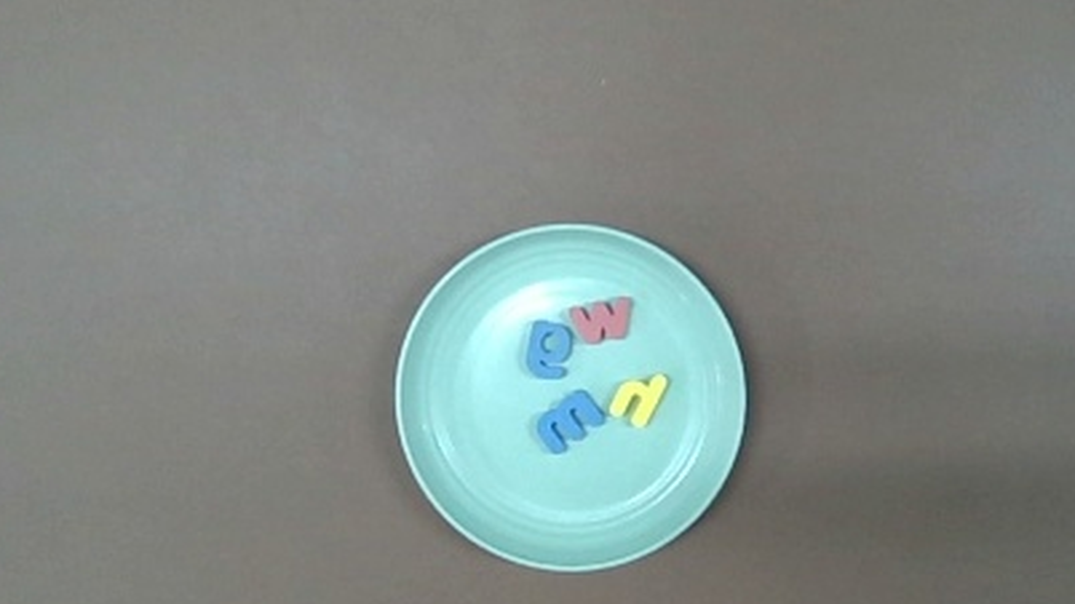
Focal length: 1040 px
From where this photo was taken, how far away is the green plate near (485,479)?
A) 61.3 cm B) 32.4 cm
A
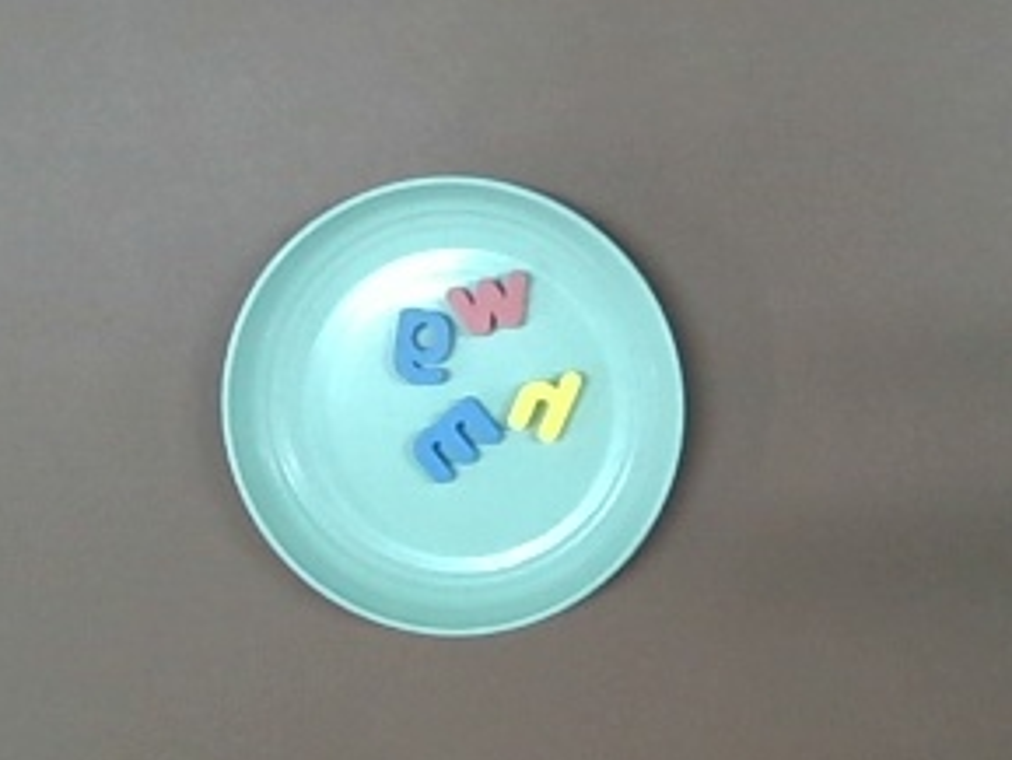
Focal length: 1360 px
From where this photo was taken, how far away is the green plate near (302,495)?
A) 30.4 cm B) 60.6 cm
B
